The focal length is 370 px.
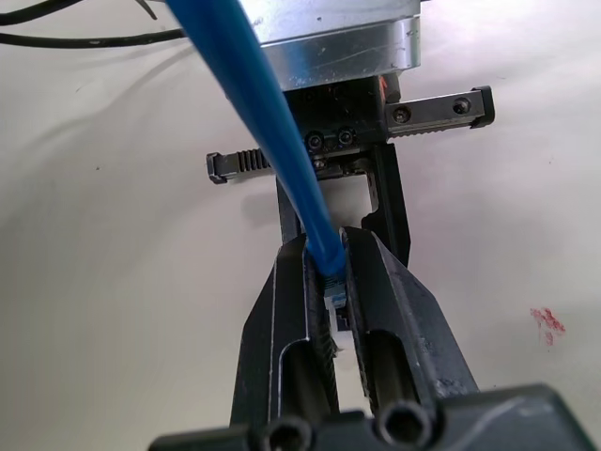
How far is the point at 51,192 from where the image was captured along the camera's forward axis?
19.7cm

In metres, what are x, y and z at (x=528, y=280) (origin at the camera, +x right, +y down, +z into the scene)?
(0.095, 0.023, 0.150)

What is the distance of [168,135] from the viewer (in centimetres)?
19.6

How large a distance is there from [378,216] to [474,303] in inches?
2.11

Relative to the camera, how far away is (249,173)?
0.173 metres

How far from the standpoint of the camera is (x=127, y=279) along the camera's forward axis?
17.0cm

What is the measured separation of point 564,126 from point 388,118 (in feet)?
0.342

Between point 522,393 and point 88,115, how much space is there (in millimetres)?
233

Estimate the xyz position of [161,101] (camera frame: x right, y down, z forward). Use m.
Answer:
(-0.075, -0.069, 0.206)

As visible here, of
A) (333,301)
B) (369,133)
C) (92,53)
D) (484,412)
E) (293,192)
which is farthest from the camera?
(92,53)

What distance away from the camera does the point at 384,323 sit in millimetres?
65

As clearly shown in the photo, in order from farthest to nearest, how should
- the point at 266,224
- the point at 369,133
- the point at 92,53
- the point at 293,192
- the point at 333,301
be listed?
the point at 92,53, the point at 266,224, the point at 369,133, the point at 333,301, the point at 293,192

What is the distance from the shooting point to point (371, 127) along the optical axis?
132 millimetres

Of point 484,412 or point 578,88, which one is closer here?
point 484,412

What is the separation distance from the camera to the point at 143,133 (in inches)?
7.82

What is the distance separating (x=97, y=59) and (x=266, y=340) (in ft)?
0.744

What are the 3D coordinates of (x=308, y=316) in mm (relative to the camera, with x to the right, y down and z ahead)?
(2, 17, 69)

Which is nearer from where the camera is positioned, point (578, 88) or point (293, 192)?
point (293, 192)

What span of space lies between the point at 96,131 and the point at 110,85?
0.099 ft

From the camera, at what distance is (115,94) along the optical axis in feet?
0.691

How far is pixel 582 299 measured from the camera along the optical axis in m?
0.146

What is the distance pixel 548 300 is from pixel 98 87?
0.827 ft

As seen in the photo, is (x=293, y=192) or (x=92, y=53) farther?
(x=92, y=53)
